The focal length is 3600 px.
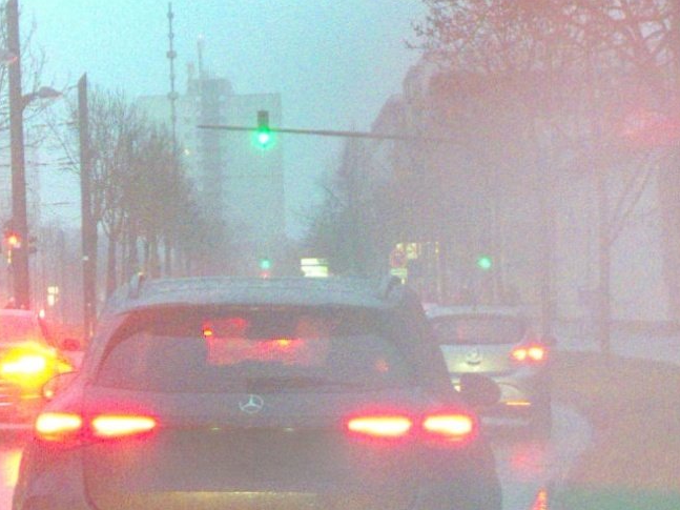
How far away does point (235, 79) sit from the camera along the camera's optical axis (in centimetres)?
1292

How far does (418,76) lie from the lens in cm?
1295

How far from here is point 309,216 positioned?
42.5 ft

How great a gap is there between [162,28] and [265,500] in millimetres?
1720

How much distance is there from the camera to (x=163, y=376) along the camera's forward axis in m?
12.9

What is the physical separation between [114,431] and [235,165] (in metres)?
1.04

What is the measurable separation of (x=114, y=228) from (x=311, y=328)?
79 cm

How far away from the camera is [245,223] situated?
42.5 ft

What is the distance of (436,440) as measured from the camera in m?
13.0

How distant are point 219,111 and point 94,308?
83 cm

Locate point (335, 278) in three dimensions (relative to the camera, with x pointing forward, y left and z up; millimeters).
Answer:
(12918, 13, -82)

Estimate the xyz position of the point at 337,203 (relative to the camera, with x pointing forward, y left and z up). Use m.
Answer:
(12.91, 0.01, 0.18)

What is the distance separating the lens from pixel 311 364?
12.9 meters

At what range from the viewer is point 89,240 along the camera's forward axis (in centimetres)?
1292

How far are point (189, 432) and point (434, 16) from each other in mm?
1726

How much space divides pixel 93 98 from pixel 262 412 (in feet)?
4.18

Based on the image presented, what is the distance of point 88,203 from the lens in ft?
42.4

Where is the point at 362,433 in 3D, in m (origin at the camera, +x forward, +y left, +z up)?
(12.94, -0.08, -0.64)
